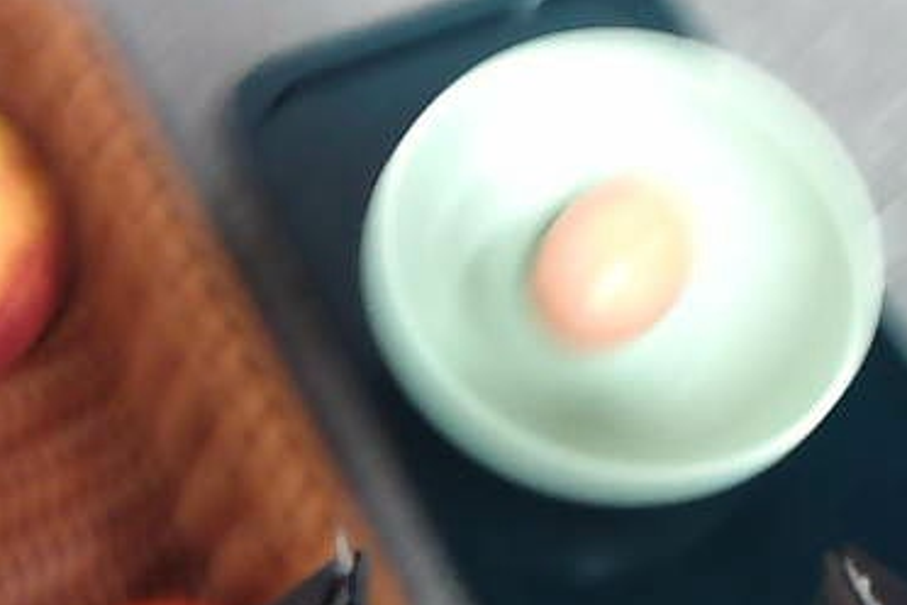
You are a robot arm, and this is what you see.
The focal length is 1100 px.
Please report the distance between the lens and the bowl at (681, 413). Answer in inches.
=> 12.8 inches
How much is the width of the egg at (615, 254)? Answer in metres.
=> 0.058 metres
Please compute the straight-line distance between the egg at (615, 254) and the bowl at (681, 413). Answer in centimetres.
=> 5.7 centimetres
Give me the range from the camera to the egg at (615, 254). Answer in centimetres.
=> 34.9 centimetres
